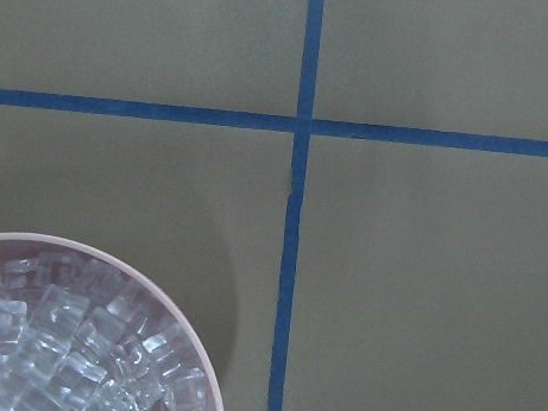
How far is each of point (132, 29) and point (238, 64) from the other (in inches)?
2.83

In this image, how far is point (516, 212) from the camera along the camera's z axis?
36.3 centimetres

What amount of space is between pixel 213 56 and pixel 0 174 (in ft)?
0.518

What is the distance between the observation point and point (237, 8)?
35.8 centimetres

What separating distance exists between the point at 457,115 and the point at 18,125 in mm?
284

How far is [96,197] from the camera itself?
35.4cm

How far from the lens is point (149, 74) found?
0.356 meters

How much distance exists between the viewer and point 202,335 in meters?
0.356

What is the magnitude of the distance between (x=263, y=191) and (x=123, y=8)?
148 millimetres

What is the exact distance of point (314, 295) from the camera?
359 mm

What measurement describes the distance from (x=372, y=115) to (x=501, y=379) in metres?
0.192

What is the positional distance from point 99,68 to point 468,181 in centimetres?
25.0

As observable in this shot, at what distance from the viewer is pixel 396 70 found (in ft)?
1.184

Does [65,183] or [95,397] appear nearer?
[95,397]

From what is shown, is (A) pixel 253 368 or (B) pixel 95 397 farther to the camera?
(A) pixel 253 368

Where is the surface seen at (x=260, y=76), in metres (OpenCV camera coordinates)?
(-0.009, -0.083, 0.358)

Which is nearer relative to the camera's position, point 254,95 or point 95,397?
point 95,397

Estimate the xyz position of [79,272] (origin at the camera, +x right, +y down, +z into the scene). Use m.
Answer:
(-0.109, 0.037, 0.302)

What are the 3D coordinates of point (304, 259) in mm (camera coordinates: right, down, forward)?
(20, 35, 359)

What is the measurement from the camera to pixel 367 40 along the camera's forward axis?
360 millimetres

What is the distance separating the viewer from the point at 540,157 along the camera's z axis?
36.4 centimetres
